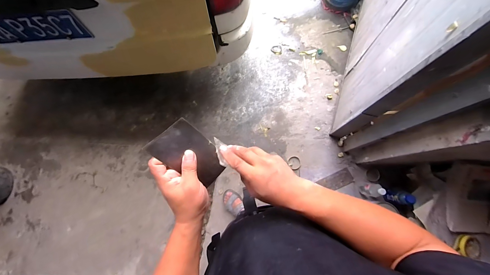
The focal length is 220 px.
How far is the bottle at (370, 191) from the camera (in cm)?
118.6
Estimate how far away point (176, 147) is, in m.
0.36
